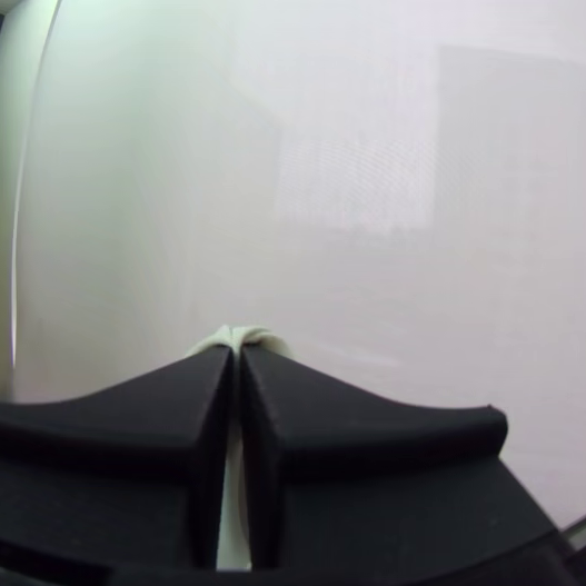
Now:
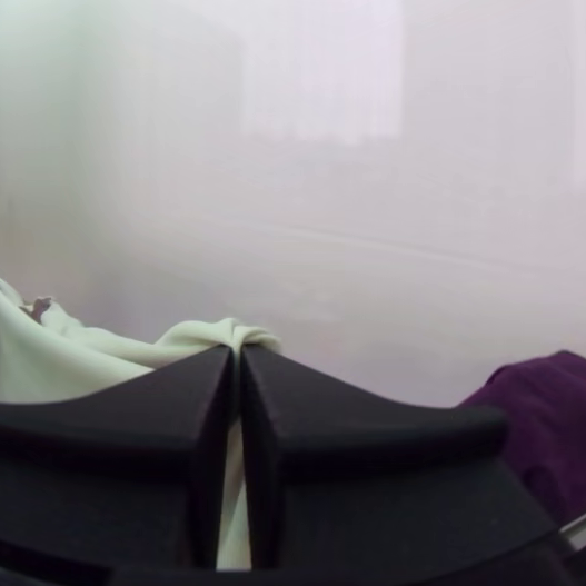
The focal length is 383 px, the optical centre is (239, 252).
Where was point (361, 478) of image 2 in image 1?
on the gripper
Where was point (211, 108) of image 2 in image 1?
[272, 295]
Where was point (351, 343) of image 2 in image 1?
hidden
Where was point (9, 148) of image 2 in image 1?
[42, 262]
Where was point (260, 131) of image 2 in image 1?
[324, 332]
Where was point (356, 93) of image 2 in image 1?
[434, 307]
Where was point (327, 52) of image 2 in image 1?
[409, 255]
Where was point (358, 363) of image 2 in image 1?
hidden
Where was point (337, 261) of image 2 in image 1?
hidden
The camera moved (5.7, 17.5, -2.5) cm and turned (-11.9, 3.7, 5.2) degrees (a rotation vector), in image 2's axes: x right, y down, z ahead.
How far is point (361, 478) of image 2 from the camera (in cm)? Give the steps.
In image 1: it moves with the camera, so can't triangulate
Estimated depth ~ 3.7 cm
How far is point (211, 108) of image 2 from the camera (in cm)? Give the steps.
In image 1: (272, 295)
Lens distortion: too large to triangulate
Estimated depth ~ 58.4 cm
